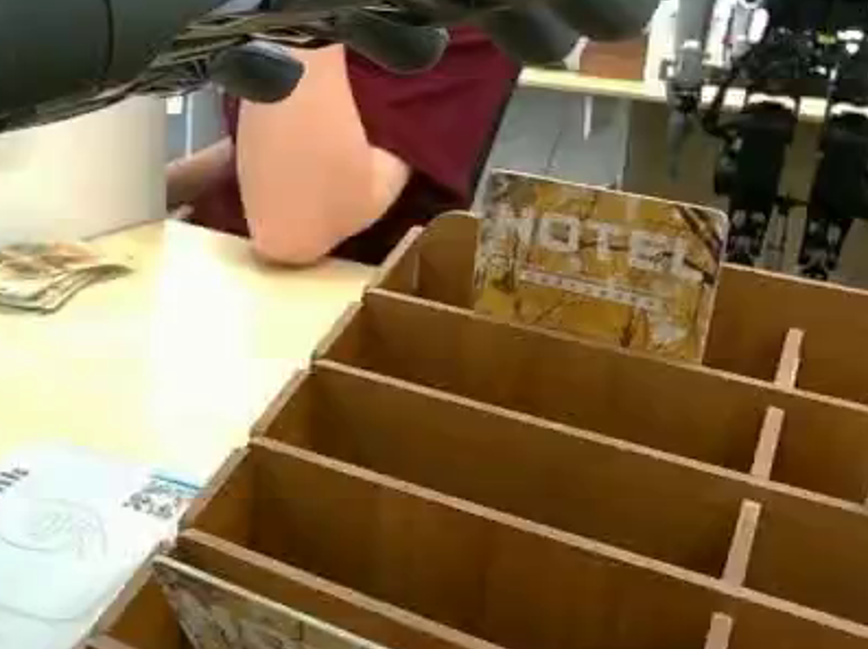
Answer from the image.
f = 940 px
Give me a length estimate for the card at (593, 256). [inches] 2.3 inches
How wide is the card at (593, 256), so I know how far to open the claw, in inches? 1.5 inches
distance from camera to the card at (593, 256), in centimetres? 23.2 centimetres
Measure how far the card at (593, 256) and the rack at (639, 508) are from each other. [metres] 0.062 metres
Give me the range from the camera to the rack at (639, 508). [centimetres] 20.6 centimetres
